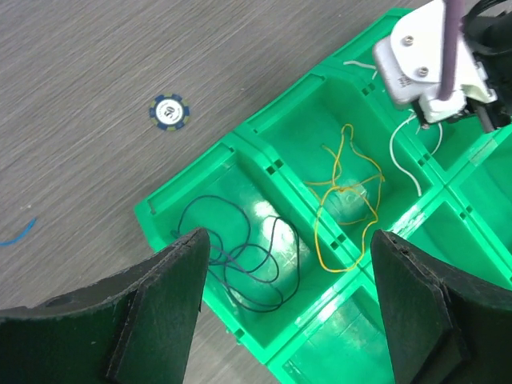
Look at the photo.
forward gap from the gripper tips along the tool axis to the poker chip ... 218 mm.
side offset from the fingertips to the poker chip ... 137 mm to the left.
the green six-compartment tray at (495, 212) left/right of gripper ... Right.
